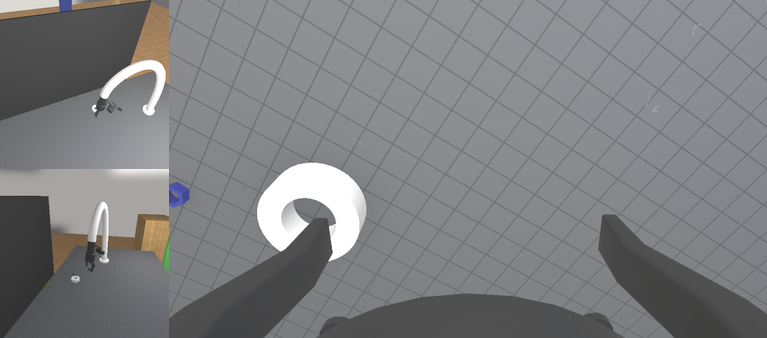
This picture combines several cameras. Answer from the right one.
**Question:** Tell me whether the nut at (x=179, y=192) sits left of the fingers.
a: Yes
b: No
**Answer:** a

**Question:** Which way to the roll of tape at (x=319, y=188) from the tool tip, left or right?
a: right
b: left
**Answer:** b

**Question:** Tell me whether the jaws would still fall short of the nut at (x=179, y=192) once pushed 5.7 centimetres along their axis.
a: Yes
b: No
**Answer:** a

